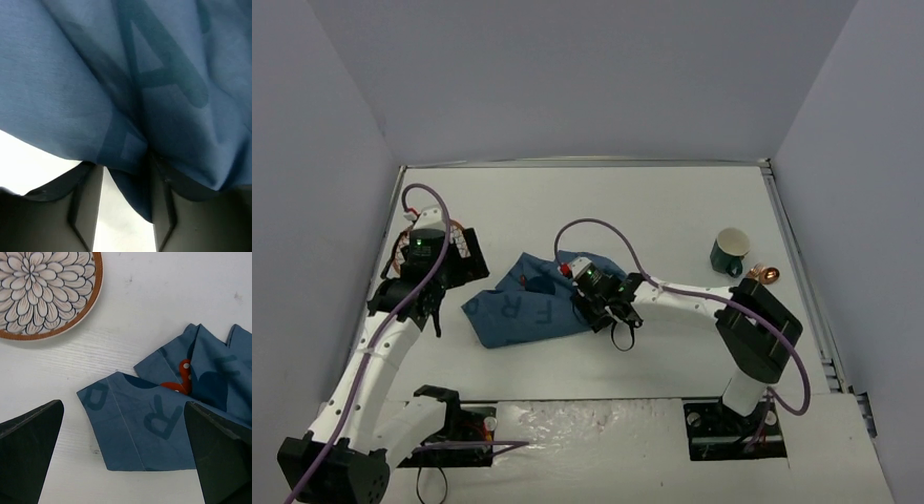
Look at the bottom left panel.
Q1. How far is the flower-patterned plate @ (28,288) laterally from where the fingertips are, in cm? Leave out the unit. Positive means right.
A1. -14.3

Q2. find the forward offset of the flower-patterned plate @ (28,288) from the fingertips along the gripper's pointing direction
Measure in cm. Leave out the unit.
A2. 20.5

